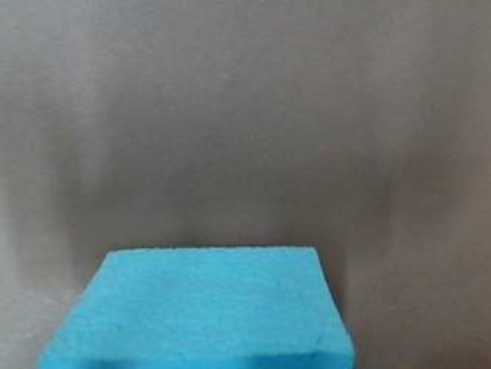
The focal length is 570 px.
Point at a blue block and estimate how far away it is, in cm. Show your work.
Position in the image: (199, 362)
Edges: (39, 363), (353, 363)
Apparent size = 353 - 39 = 314 px
Physical size ≈ 5.5 cm
Depth = focal length × physical size / apparent size = 570 × 5.5 / 314 = 10.0 cm
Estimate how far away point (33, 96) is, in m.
0.152
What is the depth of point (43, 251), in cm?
15.9
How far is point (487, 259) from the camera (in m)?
0.175
